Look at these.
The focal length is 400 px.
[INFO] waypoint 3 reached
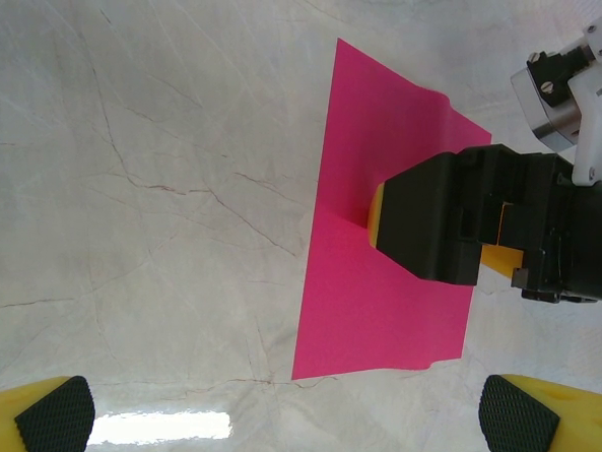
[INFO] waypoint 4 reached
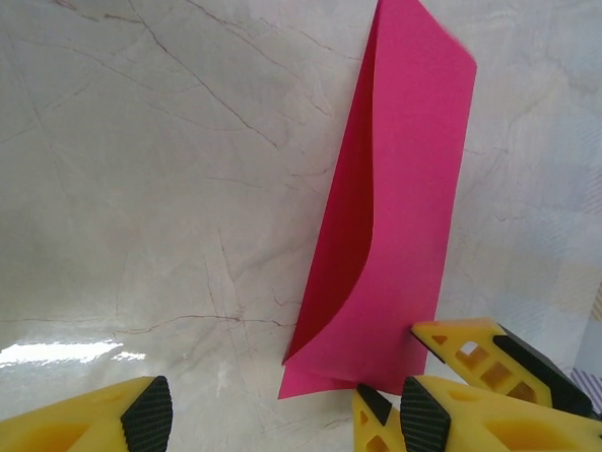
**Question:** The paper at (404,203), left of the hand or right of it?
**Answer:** right

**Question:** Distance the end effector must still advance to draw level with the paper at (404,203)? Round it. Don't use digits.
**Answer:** twelve centimetres

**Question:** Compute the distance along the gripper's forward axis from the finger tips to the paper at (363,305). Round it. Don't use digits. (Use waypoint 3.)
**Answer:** fourteen centimetres

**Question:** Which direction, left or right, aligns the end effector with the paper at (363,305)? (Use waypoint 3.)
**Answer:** right

